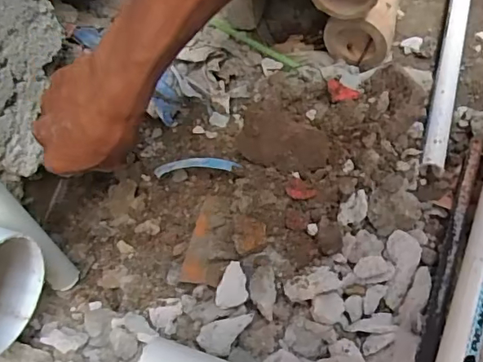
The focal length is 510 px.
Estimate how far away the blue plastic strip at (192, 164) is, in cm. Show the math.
Opposite edges: (153, 172), (240, 164)
True size ≈ 8.5 cm
Apparent size = √((240 - 153)² + (172 - 164)²) = 87 px
Distance = focal length · true size / apparent size = 510 · 8.5 / 87 = 49.8 cm
